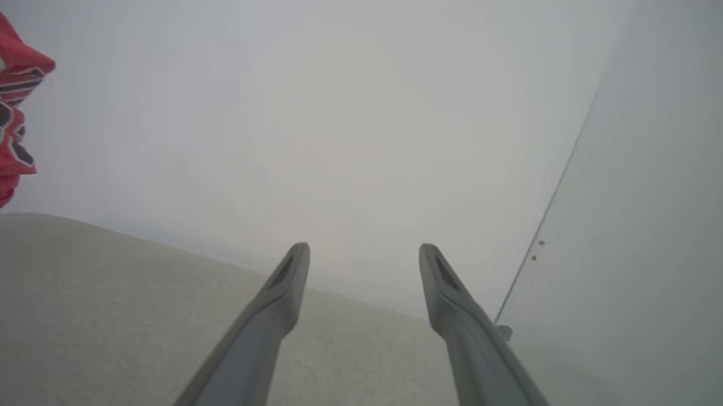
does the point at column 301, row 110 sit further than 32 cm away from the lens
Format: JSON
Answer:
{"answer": true}
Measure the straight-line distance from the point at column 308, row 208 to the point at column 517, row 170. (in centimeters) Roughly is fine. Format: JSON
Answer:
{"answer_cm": 40}
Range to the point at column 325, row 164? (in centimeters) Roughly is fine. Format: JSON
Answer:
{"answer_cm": 54}
